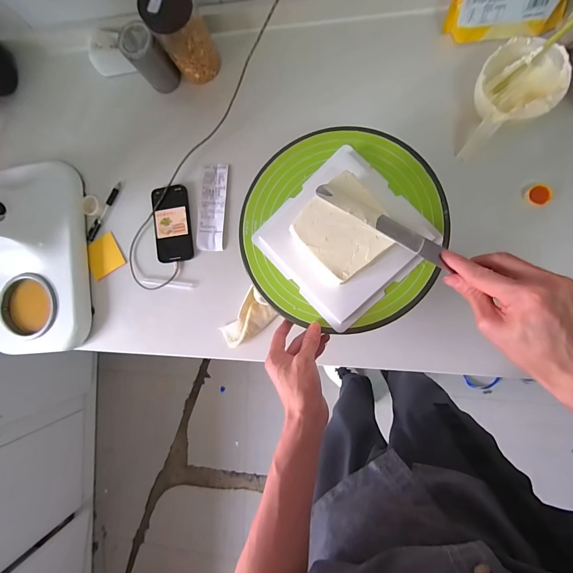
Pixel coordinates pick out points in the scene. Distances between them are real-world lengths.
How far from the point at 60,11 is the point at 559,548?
1113 mm

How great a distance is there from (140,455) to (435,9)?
1.84 metres

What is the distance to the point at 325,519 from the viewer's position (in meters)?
0.42

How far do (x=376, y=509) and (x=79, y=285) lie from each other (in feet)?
2.13

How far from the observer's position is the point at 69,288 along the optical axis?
0.64m

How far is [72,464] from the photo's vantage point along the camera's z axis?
4.421ft

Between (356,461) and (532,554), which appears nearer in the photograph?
(532,554)

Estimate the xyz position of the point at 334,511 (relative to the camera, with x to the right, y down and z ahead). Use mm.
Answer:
(64, 302, 423)

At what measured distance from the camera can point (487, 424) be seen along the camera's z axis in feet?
4.00

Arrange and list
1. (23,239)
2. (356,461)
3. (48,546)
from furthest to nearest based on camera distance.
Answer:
(48,546), (23,239), (356,461)

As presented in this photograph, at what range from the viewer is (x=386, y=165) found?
440mm

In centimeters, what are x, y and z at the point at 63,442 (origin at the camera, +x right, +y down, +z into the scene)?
(-92.3, 64.6, 130.6)

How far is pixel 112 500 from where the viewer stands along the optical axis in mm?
1501

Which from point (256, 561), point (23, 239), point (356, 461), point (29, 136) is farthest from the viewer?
point (29, 136)

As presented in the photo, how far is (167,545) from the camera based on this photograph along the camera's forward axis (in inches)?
56.15

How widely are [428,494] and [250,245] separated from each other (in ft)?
1.32

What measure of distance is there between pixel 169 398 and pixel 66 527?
0.63m

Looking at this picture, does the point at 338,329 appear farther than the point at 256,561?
Yes

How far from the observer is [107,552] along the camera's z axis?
1.51 metres

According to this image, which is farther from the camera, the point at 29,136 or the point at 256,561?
the point at 29,136

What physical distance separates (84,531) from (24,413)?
0.70m

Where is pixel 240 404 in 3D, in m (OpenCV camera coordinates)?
(-0.208, 0.536, 1.434)

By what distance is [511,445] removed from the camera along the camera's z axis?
1.17 metres
